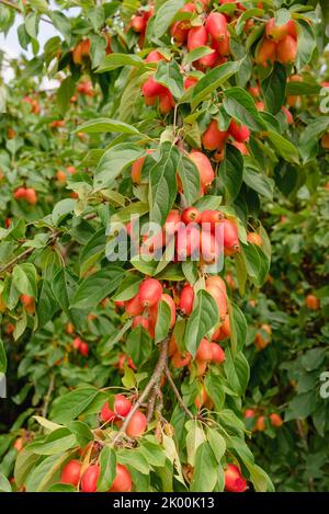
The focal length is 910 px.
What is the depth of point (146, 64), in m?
1.054
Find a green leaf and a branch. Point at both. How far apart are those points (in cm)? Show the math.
Green leaf: pixel (163, 183), depth ≈ 96.6 cm
Branch: pixel (147, 388), depth ≈ 97.1 cm
Gap across the image ≈ 21.9 cm
Depth gap = 97.1 - 96.6 = 0.5 cm
Straight-line distance = sqrt(gap across the image^2 + depth gap^2) = sqrt(21.9^2 + 0.5^2) = 21.9 cm
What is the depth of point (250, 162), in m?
1.144
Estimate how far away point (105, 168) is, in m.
0.955
